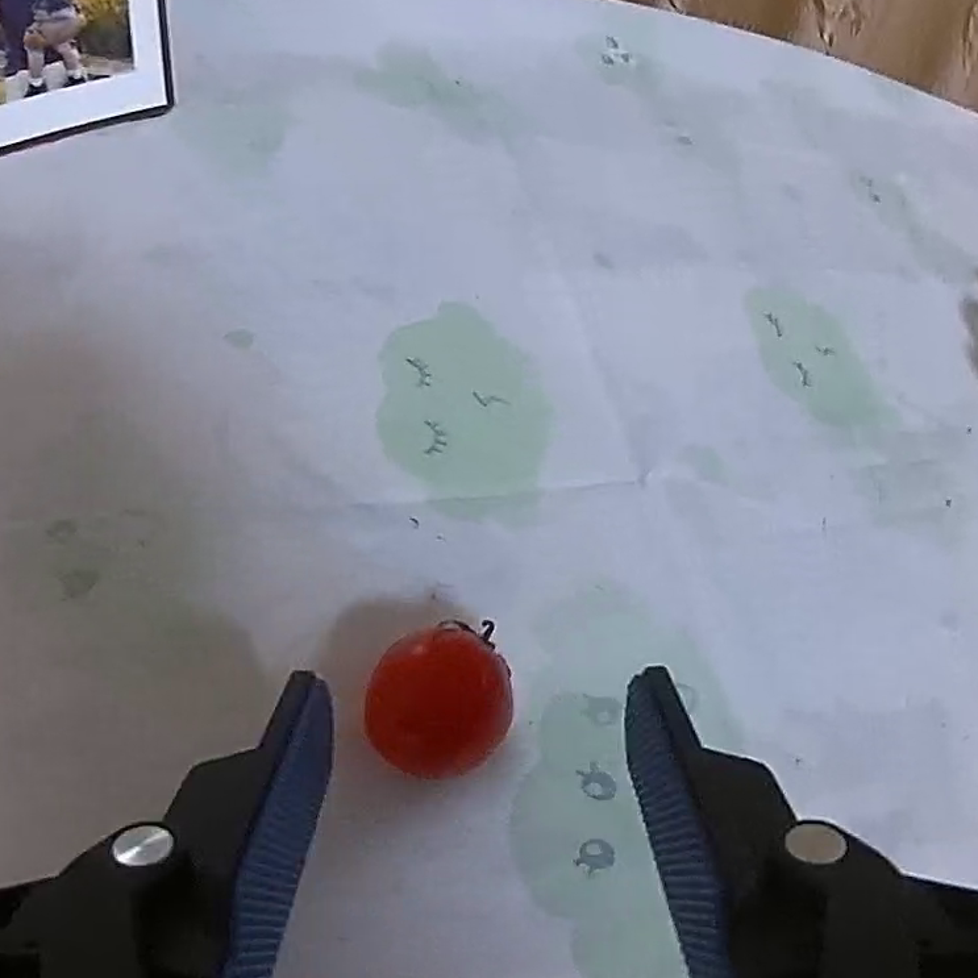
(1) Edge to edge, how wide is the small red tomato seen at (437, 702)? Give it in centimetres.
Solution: Best guess: 2.7 centimetres.
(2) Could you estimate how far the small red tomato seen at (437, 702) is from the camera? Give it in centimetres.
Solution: Approximately 13.8 centimetres.
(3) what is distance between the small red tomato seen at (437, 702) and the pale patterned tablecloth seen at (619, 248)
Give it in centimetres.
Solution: Best guess: 18.1 centimetres.
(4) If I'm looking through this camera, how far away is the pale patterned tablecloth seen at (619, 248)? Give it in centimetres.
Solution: That's 26.4 centimetres.
